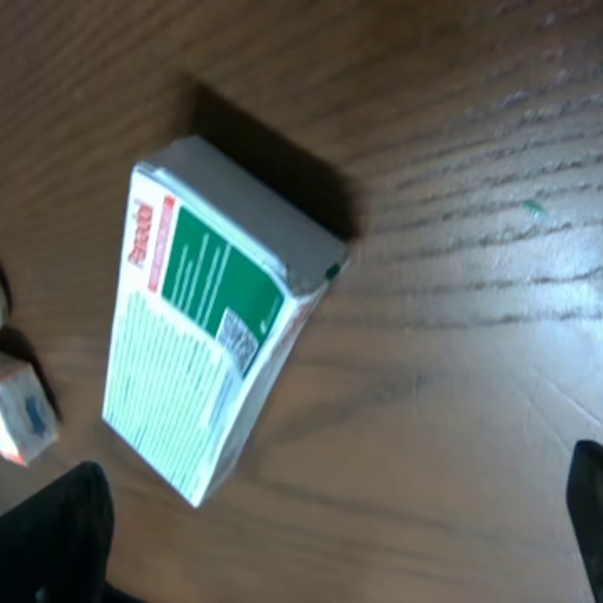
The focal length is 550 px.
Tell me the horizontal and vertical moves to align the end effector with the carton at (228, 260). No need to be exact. Approximately 1 in left and 1 in up.
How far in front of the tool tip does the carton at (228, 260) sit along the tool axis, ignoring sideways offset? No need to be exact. 2 in ahead.
